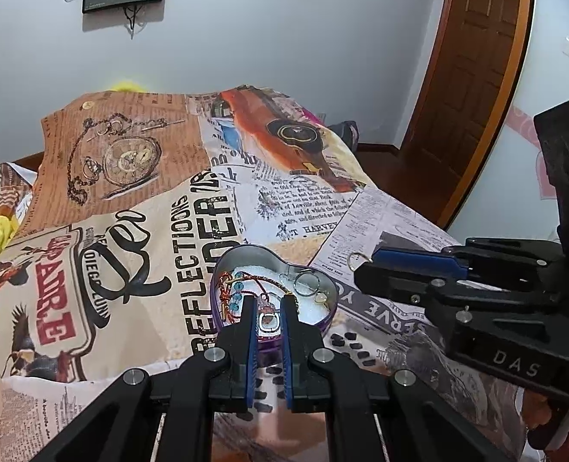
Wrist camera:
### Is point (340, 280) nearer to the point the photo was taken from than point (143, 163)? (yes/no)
yes

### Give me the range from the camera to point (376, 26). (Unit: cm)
about 129.0 cm

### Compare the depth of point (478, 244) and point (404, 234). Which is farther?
point (404, 234)

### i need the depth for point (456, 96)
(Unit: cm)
about 143.2 cm

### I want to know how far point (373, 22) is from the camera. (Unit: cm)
about 126.0 cm

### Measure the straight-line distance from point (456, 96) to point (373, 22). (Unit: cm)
about 78.1 cm

